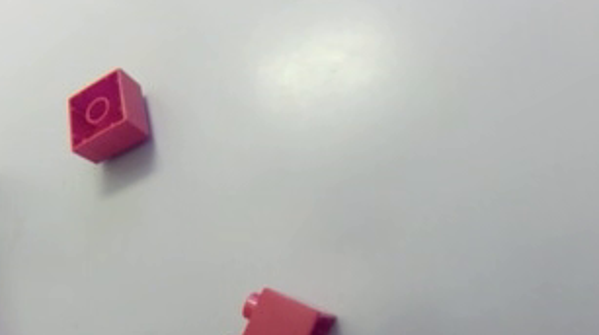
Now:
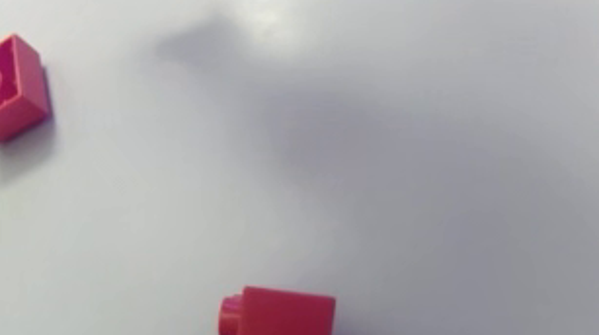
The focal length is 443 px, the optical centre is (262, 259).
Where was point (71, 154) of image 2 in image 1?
[168, 173]
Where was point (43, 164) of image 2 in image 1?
[144, 180]
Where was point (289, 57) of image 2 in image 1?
[356, 91]
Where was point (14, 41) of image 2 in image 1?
[119, 74]
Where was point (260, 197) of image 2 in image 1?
[329, 211]
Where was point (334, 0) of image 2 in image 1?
[395, 39]
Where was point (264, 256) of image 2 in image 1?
[330, 262]
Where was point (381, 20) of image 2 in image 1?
[436, 55]
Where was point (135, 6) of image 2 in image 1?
[224, 46]
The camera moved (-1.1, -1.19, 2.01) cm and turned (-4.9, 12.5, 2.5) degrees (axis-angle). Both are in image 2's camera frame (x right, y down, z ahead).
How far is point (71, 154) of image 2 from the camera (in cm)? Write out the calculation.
In image 1: (168, 173)
Lens distortion: too large to triangulate
Depth ≈ 14.8 cm
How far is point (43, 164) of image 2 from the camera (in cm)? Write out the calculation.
In image 1: (144, 180)
Lens distortion: too large to triangulate
Depth ≈ 15.0 cm
